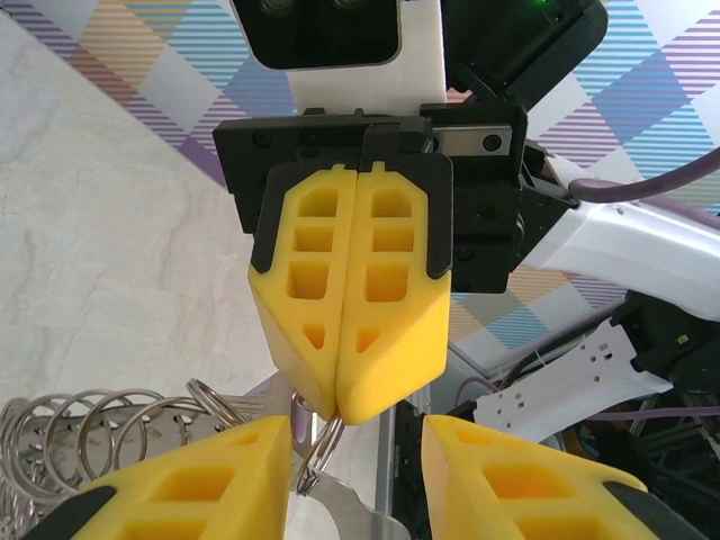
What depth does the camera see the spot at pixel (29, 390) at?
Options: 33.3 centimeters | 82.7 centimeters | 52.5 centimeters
33.3 centimeters
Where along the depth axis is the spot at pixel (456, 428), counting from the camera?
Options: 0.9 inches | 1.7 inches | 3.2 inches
3.2 inches
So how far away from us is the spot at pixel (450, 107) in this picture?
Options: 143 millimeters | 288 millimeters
143 millimeters
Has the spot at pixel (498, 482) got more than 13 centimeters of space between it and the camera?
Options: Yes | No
No
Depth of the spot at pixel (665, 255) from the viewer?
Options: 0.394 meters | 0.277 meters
0.277 meters
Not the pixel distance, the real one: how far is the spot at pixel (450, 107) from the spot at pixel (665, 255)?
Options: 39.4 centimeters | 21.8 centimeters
21.8 centimeters
